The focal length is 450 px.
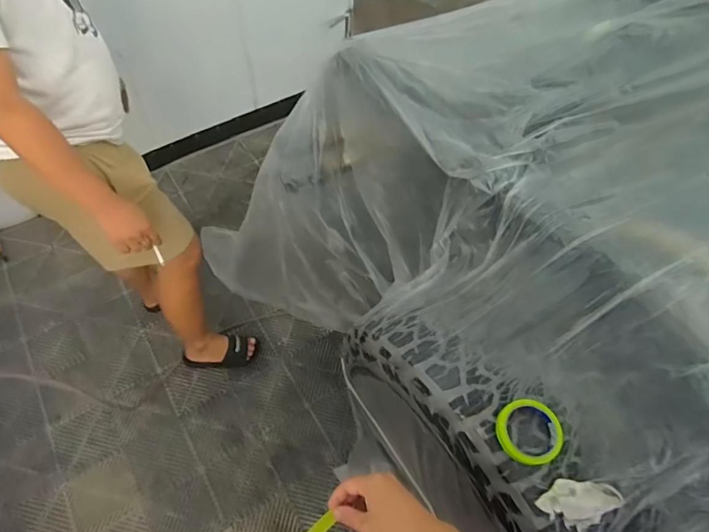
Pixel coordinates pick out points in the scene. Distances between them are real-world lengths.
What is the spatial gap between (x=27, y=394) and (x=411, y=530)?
5.375 ft

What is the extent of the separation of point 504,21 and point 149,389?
1699 mm

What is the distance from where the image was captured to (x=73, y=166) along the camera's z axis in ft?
2.754

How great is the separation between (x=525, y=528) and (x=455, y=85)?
940mm

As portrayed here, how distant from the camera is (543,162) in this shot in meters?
1.056

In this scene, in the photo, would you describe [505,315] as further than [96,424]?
No

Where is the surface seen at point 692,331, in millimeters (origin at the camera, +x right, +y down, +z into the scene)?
(546, 108, 758)

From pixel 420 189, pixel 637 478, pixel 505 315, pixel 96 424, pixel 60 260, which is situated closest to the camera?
pixel 637 478

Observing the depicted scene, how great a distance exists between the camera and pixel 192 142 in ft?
7.397

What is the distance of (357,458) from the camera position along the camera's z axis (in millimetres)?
1337

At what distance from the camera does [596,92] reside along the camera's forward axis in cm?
112.4

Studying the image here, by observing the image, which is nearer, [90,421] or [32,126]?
[32,126]

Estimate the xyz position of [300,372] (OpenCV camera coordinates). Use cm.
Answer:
(-20.7, 39.4, 163.3)

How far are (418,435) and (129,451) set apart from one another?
1.097 m

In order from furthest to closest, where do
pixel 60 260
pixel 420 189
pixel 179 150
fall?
pixel 179 150
pixel 60 260
pixel 420 189

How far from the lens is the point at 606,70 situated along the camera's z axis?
1.146 m

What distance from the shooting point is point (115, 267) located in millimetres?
1247

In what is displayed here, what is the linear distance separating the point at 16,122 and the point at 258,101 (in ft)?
5.456

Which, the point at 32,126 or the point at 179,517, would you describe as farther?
the point at 179,517

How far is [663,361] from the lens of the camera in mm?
758

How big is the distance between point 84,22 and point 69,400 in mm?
1277

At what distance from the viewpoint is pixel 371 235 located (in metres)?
1.367

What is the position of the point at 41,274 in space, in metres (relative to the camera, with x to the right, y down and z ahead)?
(-1.387, 0.036, 1.879)
